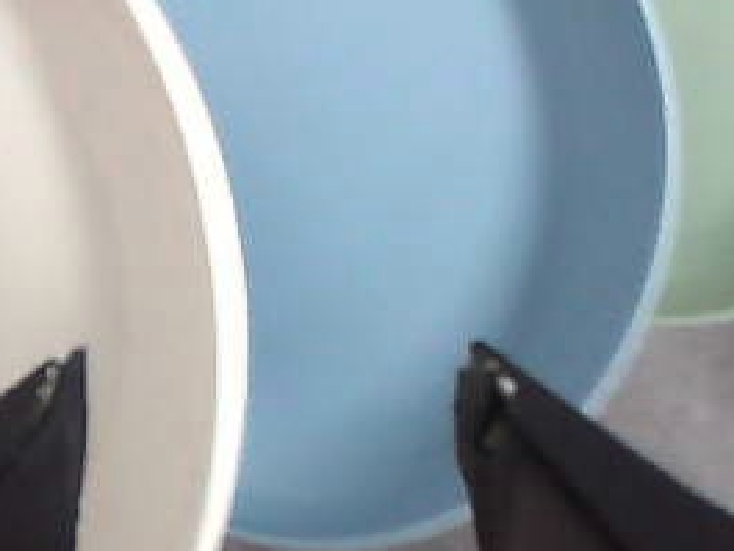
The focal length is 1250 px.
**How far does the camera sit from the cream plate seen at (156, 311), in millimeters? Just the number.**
212

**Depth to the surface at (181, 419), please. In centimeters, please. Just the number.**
19.8

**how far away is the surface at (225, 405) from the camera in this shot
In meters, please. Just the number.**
0.190

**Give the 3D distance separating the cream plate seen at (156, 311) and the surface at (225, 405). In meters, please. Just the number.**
0.029

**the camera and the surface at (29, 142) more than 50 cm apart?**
No.

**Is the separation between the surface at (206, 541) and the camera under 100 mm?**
No.

